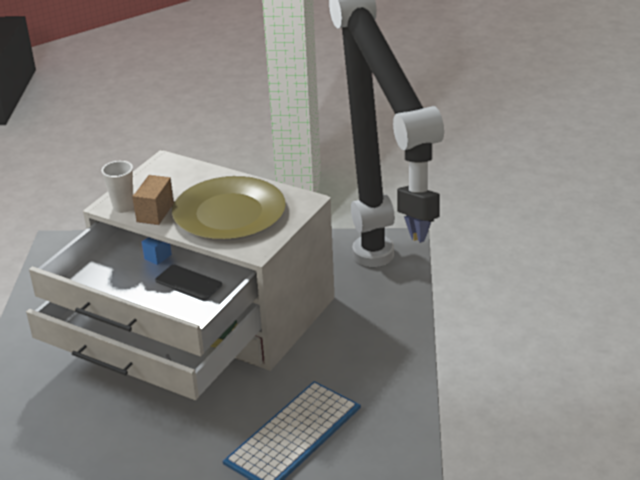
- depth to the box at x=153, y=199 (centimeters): 252
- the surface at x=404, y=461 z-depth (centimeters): 234
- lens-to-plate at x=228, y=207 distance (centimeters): 260
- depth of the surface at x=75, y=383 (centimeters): 258
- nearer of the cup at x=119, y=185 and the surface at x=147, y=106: cup at x=119, y=185
